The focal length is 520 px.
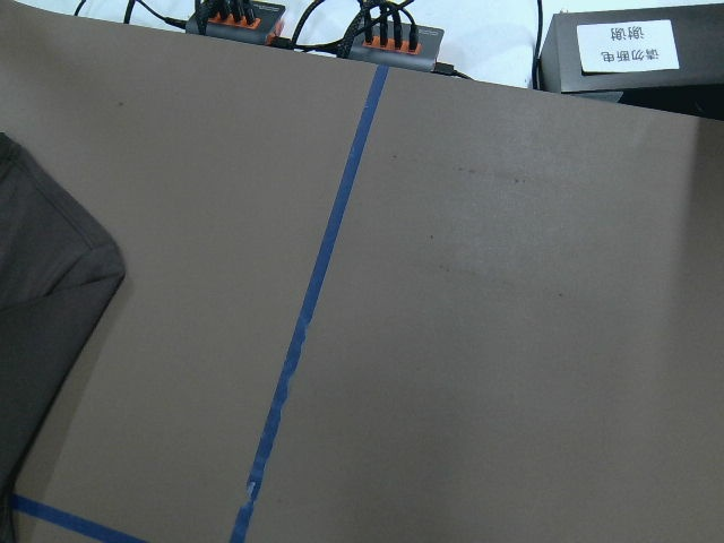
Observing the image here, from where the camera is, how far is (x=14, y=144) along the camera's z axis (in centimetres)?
45.5

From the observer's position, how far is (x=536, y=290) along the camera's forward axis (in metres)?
0.376

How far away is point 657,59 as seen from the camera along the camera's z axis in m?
0.441

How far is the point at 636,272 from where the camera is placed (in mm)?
371

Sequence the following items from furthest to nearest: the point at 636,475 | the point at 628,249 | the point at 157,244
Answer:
the point at 157,244
the point at 628,249
the point at 636,475

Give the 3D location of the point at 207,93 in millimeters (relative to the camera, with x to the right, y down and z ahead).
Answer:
(-133, -151, 448)

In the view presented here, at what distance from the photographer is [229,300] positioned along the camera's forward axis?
0.400 m

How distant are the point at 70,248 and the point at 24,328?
0.072 metres

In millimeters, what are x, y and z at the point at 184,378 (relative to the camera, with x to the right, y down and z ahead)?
(-132, 81, 388)

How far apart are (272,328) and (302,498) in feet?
0.394

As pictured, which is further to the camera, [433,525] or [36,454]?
[36,454]

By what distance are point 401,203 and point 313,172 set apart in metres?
0.075

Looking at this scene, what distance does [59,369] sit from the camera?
0.399m

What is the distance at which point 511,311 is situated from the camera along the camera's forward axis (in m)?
0.374

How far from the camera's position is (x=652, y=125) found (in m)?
0.397

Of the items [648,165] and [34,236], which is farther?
[34,236]

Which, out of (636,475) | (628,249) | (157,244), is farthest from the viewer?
(157,244)

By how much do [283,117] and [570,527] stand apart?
0.368m

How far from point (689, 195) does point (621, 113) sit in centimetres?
7.9

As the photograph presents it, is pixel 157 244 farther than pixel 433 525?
Yes

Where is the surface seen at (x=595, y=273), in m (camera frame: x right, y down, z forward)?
(0.166, 0.002, 0.374)

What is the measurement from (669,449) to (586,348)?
3.16 inches

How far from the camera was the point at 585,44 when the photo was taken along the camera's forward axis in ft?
1.488
